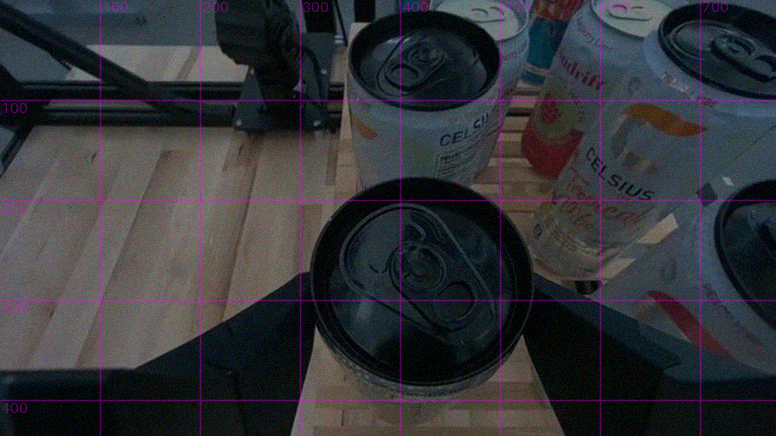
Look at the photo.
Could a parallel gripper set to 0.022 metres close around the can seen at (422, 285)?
no
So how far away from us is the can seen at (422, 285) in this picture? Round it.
Around 0.09 metres.
